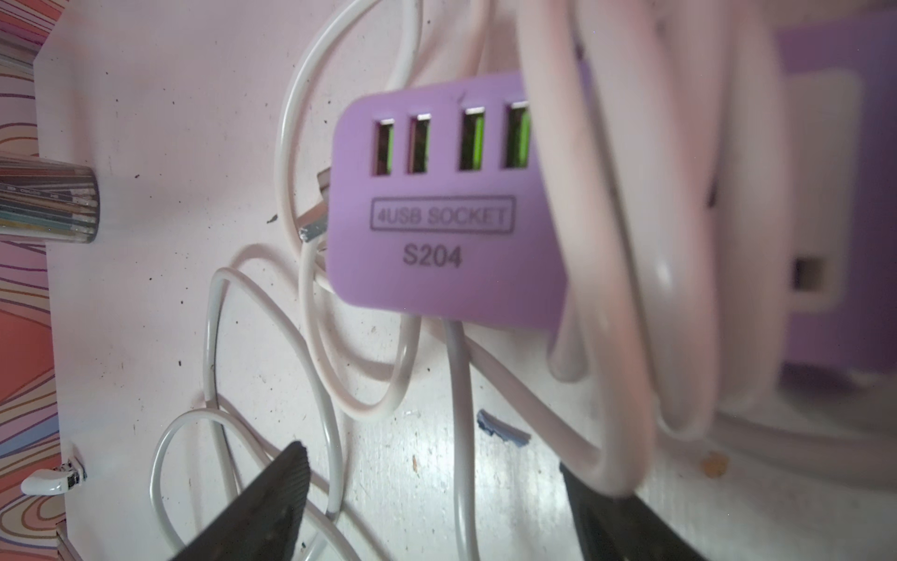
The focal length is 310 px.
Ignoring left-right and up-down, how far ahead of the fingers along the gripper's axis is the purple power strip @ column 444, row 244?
0.5cm
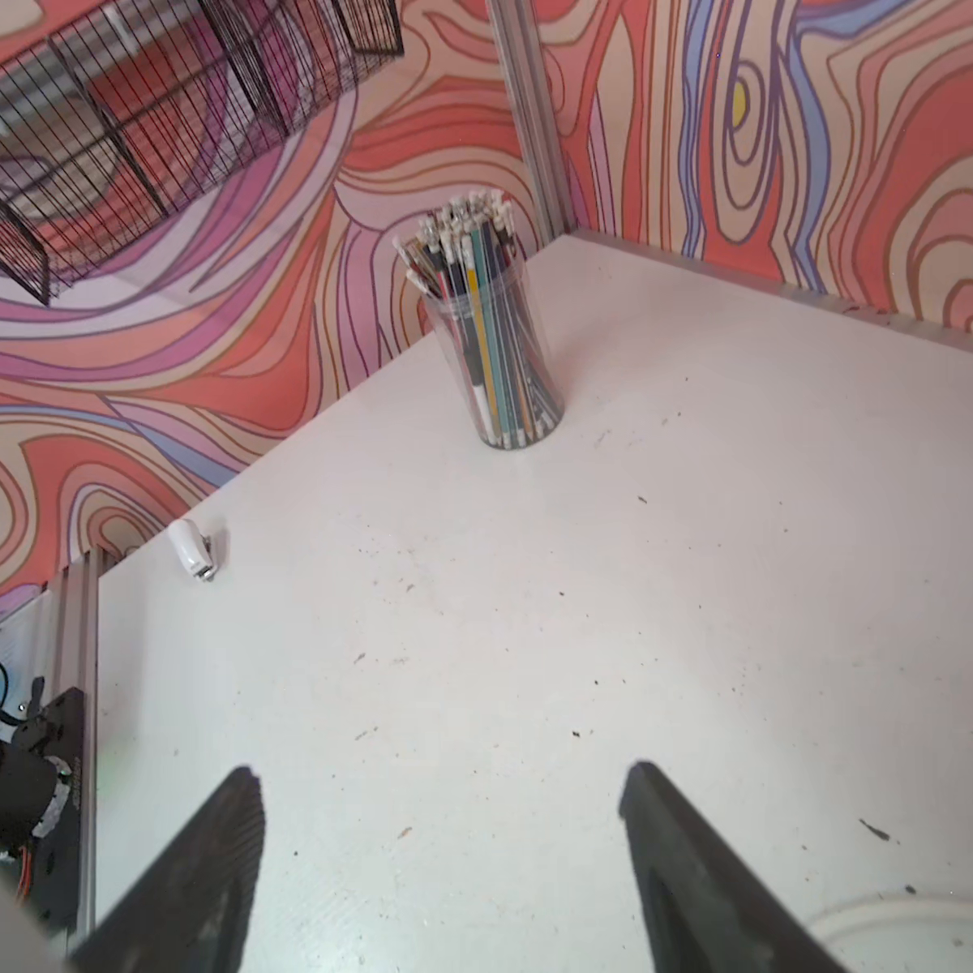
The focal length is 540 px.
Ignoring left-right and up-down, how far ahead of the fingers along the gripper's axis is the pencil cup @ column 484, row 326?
36.2cm
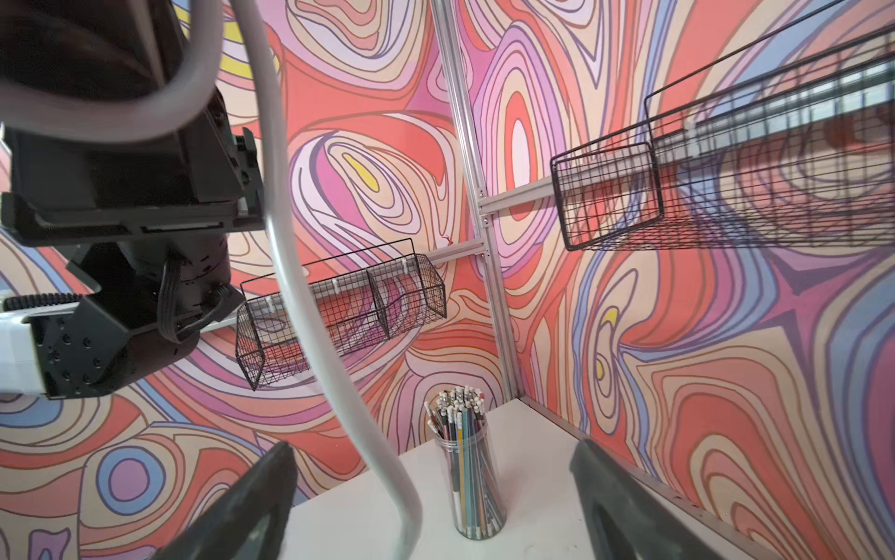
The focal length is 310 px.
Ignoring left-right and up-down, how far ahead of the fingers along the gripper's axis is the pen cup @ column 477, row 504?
20.6cm
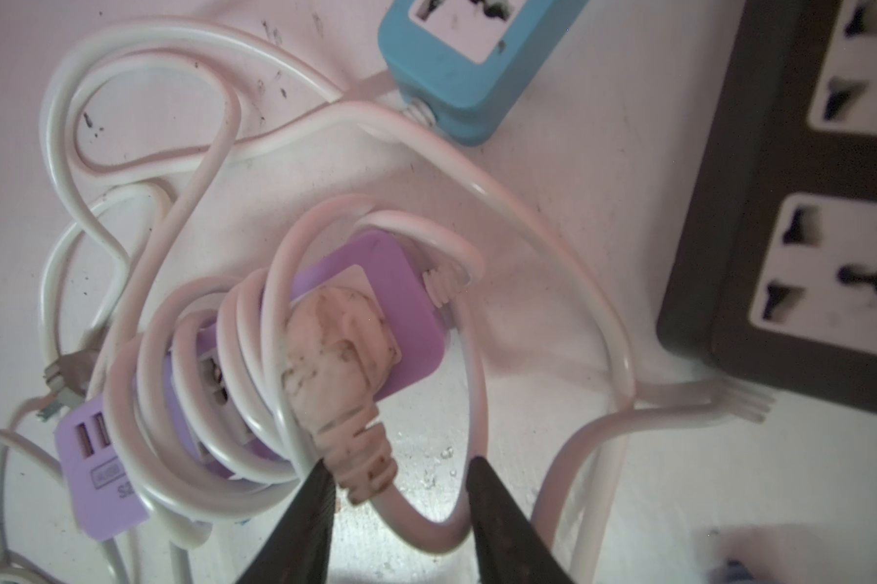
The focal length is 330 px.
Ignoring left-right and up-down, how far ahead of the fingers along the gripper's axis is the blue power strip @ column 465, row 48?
7.0cm
